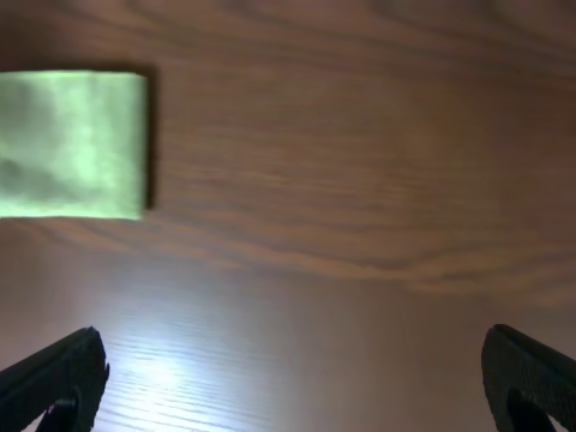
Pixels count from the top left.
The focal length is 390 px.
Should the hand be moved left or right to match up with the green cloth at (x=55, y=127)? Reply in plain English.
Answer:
To grasp the green cloth at (x=55, y=127), the jaws have to slide left.
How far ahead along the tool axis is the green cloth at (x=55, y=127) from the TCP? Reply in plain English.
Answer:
Along the gripper's pointing direction, the green cloth at (x=55, y=127) lies ahead of the fingertips by 30 cm.
